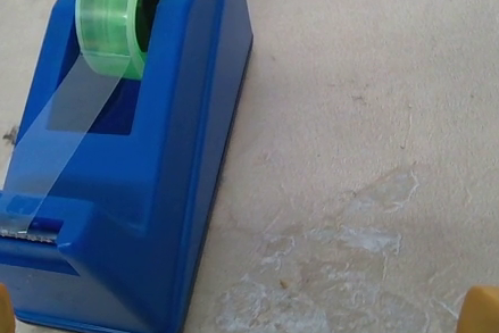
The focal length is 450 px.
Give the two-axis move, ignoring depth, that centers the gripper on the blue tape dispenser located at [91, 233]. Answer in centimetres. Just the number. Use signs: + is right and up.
(-3.3, 0.8)

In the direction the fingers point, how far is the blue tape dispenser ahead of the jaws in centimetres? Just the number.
1.4

